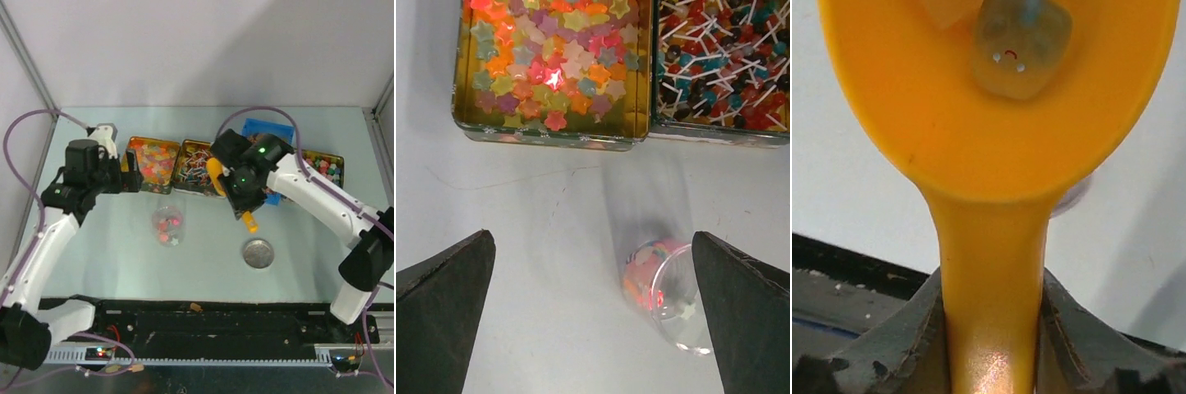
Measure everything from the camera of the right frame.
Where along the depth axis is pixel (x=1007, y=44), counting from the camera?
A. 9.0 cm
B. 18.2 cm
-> A
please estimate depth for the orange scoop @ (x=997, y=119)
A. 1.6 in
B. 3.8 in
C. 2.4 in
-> B
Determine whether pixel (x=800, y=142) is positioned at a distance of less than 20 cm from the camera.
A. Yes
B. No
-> B
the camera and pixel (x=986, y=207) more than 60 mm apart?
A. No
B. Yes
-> B
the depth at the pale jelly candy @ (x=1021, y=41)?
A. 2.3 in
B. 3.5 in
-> B
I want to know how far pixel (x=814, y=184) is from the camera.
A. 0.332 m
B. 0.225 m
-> A
